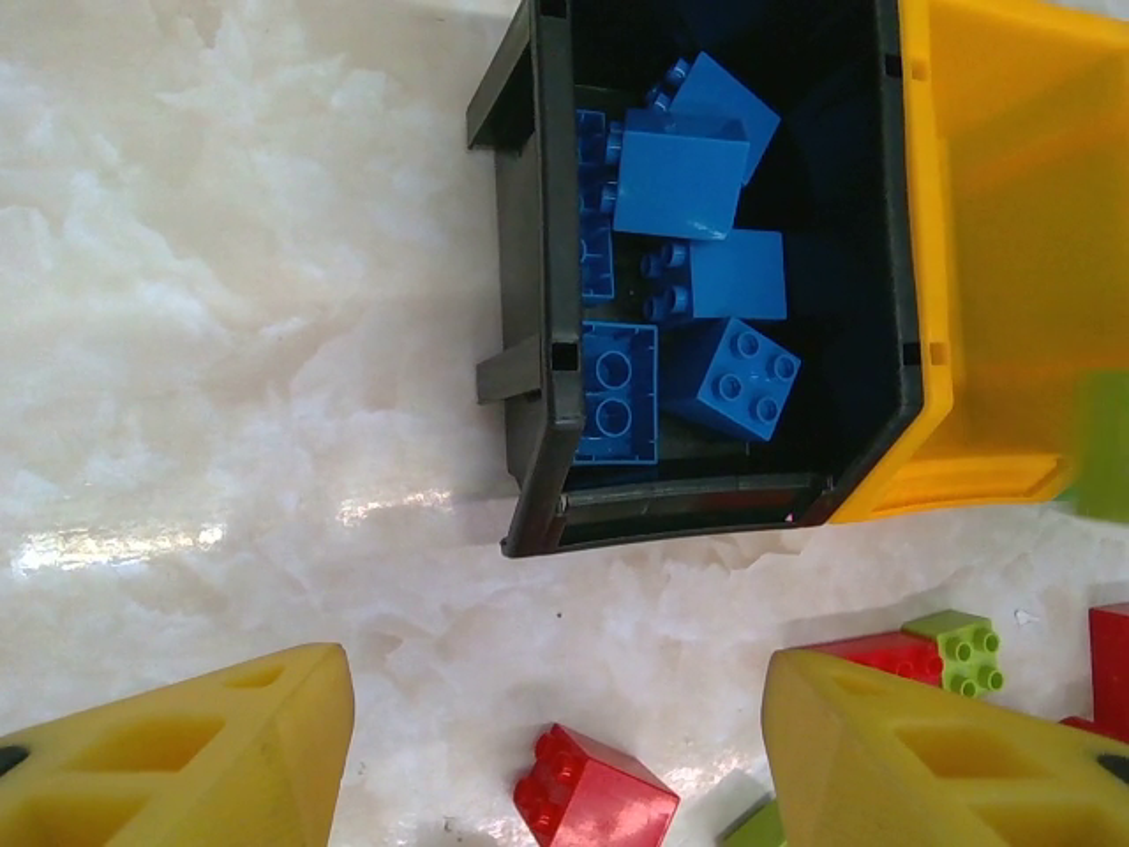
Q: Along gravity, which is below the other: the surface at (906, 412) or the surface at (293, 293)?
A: the surface at (293, 293)
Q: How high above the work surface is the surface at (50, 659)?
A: 0mm
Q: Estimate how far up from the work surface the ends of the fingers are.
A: 149mm
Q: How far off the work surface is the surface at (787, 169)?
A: 35mm
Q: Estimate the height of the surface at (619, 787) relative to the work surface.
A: 31mm
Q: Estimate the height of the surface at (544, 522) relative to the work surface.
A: 44mm
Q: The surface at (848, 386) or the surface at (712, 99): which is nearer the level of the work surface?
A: the surface at (712, 99)
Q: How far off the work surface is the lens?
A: 238mm
